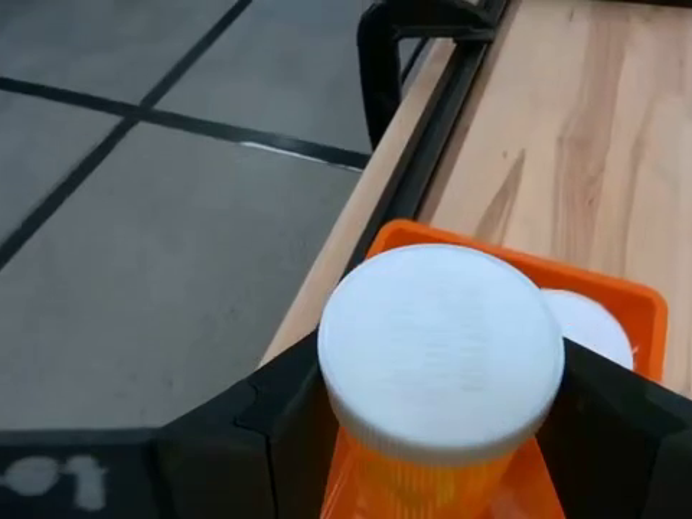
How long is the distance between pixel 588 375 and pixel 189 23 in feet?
7.740

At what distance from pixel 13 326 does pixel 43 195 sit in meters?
0.478

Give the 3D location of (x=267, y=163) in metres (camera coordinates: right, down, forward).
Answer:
(-0.243, -0.302, 1.513)

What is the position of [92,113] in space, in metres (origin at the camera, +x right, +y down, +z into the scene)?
(-0.916, -0.533, 1.800)

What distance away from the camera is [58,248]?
1.446 meters

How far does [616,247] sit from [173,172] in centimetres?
151.3

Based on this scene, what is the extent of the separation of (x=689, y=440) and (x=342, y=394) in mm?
47

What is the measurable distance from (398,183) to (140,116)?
1.739 meters

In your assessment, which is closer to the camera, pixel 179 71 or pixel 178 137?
pixel 178 137

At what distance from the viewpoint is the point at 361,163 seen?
146.0 centimetres

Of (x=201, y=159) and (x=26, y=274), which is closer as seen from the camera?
(x=26, y=274)

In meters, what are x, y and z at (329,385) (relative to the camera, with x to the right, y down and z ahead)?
(-0.002, 0.020, 0.075)

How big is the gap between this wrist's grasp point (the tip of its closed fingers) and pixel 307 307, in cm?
13.3

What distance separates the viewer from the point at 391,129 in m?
0.303

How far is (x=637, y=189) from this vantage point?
0.254m

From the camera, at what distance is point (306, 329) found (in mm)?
228

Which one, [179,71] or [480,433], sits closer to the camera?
[480,433]

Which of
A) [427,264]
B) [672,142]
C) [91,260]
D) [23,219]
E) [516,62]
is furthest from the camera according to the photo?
[23,219]

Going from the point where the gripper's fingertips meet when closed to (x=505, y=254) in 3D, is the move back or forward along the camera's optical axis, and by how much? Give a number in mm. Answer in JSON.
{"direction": "forward", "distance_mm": 72}

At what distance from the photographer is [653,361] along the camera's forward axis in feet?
0.479

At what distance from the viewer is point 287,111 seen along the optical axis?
1648 millimetres

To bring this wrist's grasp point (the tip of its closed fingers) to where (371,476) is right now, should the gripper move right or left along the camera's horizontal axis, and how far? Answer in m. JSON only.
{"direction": "left", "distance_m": 0.017}

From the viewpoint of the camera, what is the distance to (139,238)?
1419 millimetres

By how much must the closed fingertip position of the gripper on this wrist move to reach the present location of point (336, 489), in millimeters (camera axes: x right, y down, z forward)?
(-25, 68, 72)

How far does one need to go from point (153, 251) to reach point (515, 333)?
142.4cm

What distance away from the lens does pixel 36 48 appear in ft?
6.973

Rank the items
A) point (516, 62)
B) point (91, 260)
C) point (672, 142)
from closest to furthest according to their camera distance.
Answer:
point (672, 142), point (516, 62), point (91, 260)
